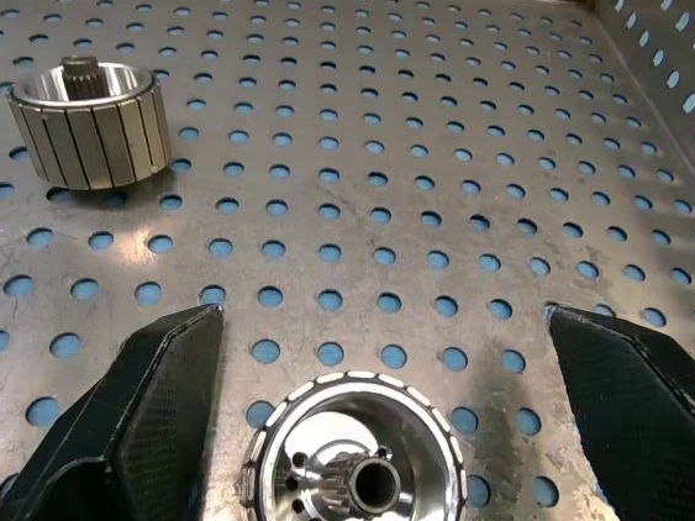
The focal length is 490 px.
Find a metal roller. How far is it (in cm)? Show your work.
Location: (91, 122)
Edges: (22, 135), (163, 107)
Apparent size = sqrt((163 - 22)^2 + (135 - 107)^2) = 144 px
Actual size: about 3.5 cm
Distance = focal length * actual size / apparent size = 490 * 3.5 / 144 = 11.9 cm
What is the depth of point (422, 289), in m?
0.130
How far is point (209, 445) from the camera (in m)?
0.099
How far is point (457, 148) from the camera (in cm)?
16.8
